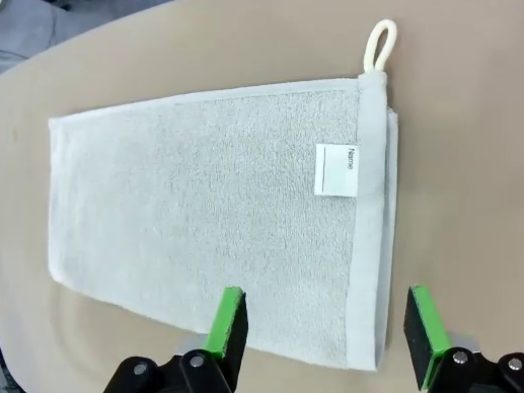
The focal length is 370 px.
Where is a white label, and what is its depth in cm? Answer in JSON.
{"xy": [333, 170], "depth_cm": 22.6}
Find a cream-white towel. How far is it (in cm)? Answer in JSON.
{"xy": [211, 210], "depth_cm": 26.4}
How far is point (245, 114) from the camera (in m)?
0.24
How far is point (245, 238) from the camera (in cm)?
25.6
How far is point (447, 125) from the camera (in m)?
0.20
